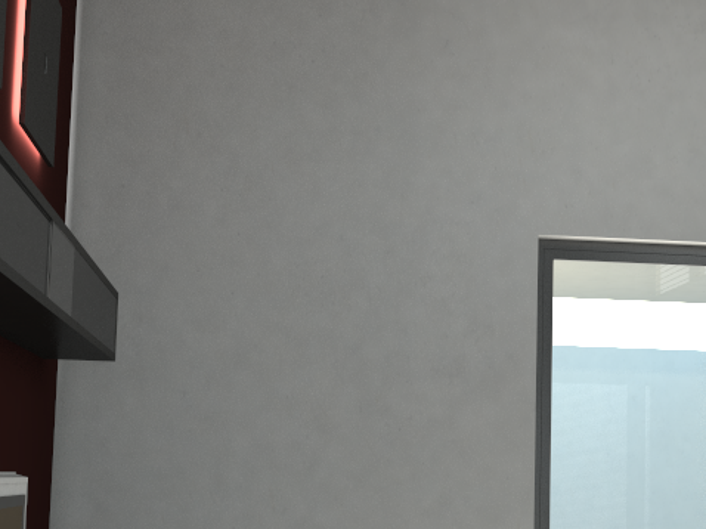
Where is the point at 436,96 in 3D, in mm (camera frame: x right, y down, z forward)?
(408, -813, 6424)

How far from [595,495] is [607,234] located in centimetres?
127

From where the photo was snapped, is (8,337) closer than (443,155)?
Yes

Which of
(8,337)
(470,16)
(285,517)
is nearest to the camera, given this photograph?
(8,337)

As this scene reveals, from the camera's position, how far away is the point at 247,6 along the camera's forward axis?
642 cm

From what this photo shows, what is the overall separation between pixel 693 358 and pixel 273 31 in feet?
8.53

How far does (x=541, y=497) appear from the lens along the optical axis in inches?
246

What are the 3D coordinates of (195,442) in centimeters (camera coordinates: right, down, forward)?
(-73, 83, 608)

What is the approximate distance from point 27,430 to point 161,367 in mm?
914

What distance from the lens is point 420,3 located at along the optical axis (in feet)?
21.3

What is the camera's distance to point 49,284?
393cm

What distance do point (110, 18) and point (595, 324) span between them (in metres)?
2.77

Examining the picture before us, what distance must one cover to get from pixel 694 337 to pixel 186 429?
252 centimetres

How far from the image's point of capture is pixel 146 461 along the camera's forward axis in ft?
19.8

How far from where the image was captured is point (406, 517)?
20.0ft

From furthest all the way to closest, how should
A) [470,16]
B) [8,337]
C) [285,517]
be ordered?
[470,16], [285,517], [8,337]

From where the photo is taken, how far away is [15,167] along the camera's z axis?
131 inches

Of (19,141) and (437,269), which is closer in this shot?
(19,141)

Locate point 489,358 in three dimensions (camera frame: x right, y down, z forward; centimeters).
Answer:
(65, 45, 624)

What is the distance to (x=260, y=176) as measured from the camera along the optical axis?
20.7 ft

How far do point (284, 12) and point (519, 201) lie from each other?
146cm

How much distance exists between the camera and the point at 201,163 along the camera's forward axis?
629 cm
